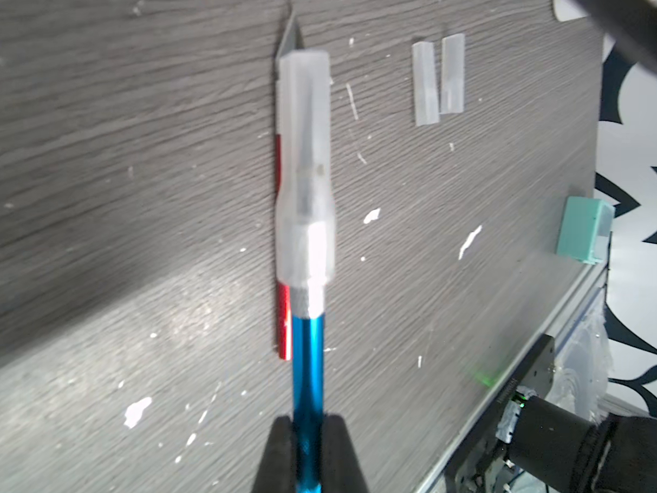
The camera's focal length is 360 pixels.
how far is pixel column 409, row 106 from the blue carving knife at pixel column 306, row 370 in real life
Best guess: 16.5 cm.
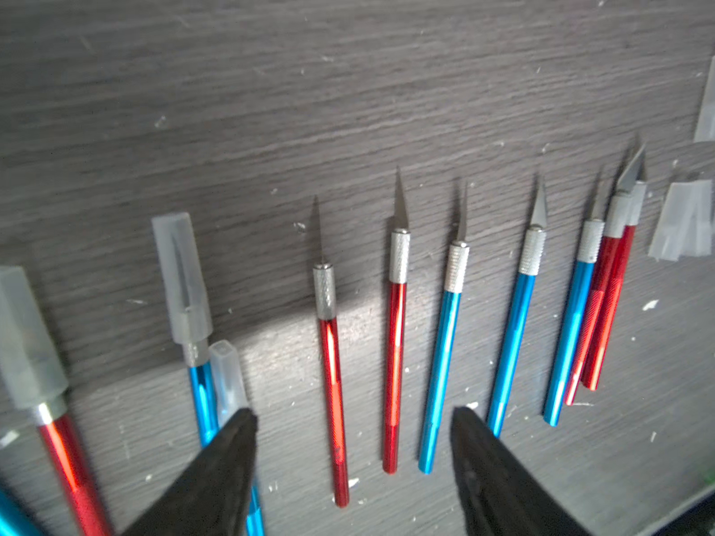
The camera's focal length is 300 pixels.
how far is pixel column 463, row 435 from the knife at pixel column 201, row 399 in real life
Best guess: 8.9 cm.
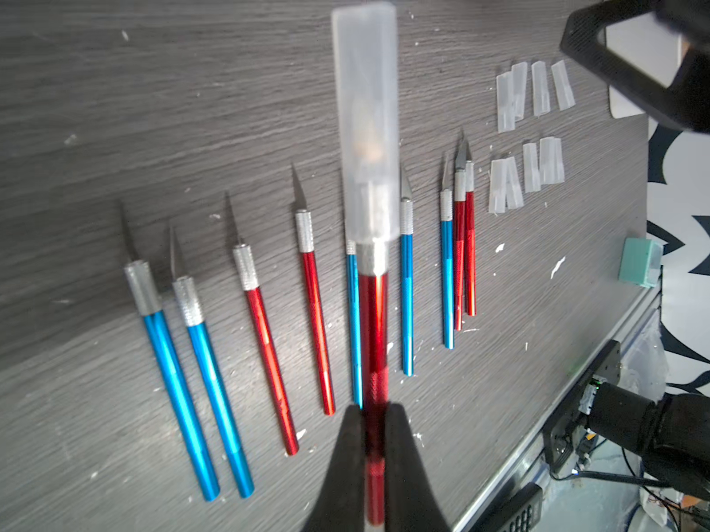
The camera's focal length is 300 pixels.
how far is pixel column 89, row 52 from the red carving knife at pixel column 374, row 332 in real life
Best guess: 13.9 cm.
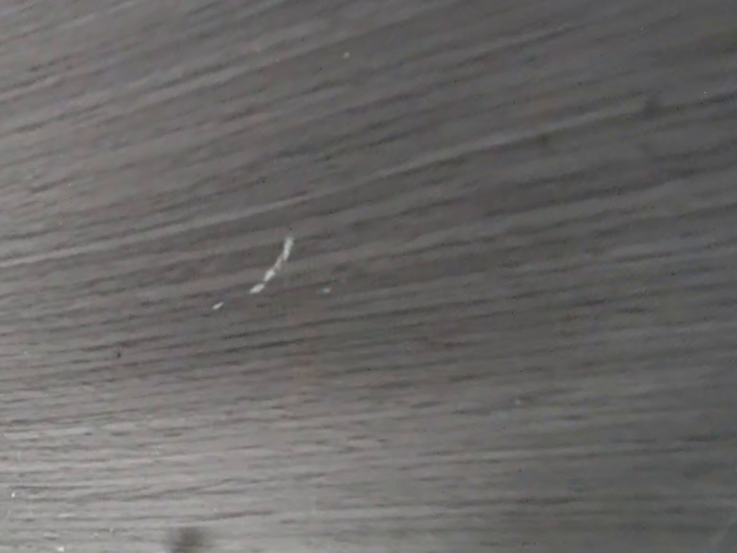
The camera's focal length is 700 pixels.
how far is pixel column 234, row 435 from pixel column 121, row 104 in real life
Best guess: 6.9 cm.
